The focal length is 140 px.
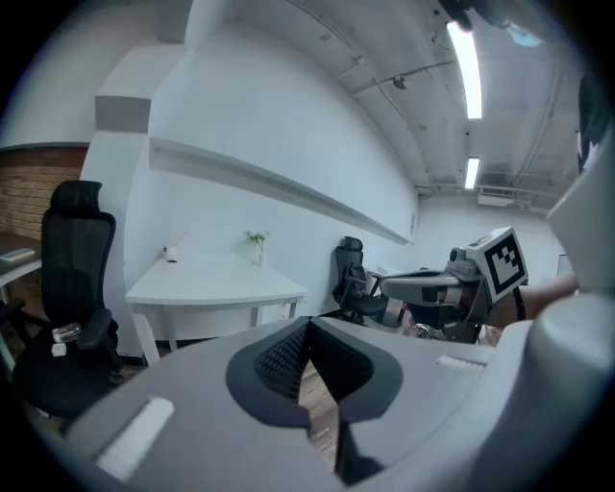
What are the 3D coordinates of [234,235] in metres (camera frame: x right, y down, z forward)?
(-0.544, -0.072, 1.023)

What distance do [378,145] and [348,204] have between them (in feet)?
4.54

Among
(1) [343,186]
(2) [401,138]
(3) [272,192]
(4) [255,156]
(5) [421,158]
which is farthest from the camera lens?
(5) [421,158]

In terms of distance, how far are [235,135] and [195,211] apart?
578mm

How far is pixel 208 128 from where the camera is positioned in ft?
2.10

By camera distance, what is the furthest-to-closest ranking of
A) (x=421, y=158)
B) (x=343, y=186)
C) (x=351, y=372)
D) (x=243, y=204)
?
(x=421, y=158), (x=343, y=186), (x=243, y=204), (x=351, y=372)

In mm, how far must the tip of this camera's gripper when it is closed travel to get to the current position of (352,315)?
1992

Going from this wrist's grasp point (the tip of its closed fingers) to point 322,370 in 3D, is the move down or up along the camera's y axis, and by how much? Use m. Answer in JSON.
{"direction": "down", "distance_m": 0.037}

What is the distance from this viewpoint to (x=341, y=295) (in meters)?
1.69

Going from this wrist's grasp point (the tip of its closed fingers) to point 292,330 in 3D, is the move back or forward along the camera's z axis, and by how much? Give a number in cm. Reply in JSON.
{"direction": "back", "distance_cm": 2.4}

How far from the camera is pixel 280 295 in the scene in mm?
658

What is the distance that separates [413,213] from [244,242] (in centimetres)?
441.3

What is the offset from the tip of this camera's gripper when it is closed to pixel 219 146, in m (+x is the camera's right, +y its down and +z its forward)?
(-0.551, -0.668, 0.605)

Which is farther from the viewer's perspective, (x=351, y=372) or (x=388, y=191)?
(x=388, y=191)

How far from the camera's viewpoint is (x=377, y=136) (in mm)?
1907

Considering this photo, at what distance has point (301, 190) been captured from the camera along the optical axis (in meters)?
1.33

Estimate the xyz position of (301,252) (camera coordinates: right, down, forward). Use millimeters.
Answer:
(-61, 68, 1439)

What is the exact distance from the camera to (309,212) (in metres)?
1.44

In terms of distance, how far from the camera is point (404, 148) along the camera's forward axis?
7.684ft

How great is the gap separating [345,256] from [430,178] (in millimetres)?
3812

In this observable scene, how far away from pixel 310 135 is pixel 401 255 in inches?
151.26

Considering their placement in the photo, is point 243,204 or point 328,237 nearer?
point 243,204

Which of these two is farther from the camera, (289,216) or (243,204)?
(289,216)

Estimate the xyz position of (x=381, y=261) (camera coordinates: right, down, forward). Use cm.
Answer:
(152.5, 33.6, 276.5)

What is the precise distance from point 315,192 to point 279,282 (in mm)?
897

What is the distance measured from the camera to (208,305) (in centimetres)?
46.2

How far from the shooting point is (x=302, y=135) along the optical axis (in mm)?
1068
